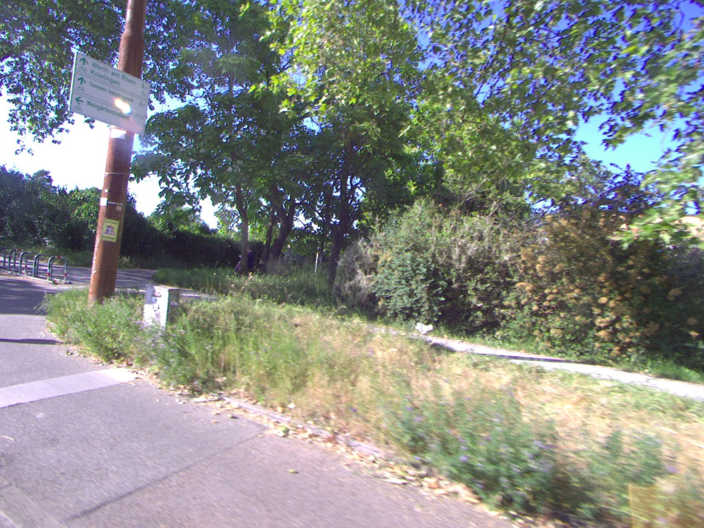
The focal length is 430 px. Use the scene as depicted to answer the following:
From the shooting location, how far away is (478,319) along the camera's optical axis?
9.16m

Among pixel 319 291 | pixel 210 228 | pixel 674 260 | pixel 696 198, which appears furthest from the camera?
pixel 210 228

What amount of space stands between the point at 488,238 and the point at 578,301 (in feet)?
6.87

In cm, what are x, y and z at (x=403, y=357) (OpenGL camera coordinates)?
(61, -107, -517)

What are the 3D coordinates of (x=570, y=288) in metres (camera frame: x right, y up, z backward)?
(4.14, -0.45, -8.51)

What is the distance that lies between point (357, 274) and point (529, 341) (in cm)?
398

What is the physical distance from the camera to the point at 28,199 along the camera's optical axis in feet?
66.8

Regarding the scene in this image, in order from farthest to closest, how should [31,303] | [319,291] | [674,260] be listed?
1. [319,291]
2. [674,260]
3. [31,303]

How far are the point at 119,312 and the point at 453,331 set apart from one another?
662cm

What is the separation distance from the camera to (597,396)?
5.12 m

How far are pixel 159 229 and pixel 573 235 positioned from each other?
1827cm

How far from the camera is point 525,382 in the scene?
547cm

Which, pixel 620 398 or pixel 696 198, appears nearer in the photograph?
pixel 696 198

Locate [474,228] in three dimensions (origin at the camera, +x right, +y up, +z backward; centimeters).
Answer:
(261, 72, -945)

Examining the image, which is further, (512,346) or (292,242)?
(292,242)

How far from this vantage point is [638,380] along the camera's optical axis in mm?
6518

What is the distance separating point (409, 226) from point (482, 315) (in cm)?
249

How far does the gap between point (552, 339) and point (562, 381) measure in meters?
3.34

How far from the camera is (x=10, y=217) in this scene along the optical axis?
20054mm

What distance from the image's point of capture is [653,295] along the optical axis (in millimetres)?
8037

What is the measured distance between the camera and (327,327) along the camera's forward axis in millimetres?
5976

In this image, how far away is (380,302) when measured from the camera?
33.0 ft

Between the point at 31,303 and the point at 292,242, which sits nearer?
the point at 31,303
